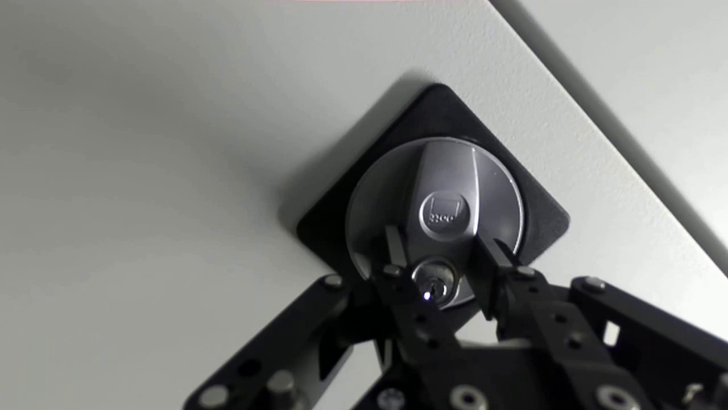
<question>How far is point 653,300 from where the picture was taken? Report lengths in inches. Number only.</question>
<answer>7.4</answer>
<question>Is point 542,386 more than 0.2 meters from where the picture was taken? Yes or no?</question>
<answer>No</answer>
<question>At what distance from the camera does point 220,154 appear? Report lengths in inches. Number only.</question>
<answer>6.3</answer>
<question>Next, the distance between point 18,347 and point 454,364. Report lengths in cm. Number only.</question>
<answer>20.7</answer>
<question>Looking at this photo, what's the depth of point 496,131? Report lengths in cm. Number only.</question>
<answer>16.4</answer>
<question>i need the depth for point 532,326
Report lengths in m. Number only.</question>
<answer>0.099</answer>
